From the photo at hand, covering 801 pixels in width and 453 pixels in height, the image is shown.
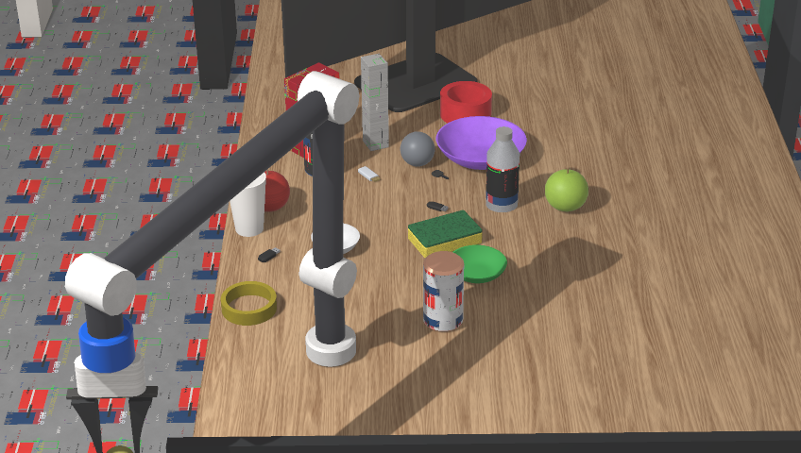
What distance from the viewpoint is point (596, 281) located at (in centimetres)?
268.9

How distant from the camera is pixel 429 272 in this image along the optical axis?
8.254 ft

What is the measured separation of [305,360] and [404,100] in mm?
844

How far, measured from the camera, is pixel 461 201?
9.520ft

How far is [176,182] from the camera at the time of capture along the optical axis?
4091 millimetres

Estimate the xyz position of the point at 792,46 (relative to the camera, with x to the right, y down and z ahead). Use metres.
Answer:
(0.922, -0.423, 3.679)

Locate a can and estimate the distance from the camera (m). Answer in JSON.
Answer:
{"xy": [443, 291], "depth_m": 2.525}

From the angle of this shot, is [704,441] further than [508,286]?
No

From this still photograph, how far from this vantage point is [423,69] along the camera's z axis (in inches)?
127.14

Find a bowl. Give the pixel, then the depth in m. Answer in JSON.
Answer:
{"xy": [474, 140], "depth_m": 3.068}

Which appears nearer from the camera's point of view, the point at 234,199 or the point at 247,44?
the point at 234,199

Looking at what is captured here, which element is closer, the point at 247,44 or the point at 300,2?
the point at 300,2

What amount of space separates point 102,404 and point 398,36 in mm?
1011

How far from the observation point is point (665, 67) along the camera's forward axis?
3.328 m

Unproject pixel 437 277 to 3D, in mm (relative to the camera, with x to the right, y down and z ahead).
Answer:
(60, 83, 2512)

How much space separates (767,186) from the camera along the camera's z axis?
293.7 centimetres

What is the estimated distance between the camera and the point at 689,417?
2.395m

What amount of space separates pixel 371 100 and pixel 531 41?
22.86 inches

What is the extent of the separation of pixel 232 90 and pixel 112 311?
256.6 centimetres
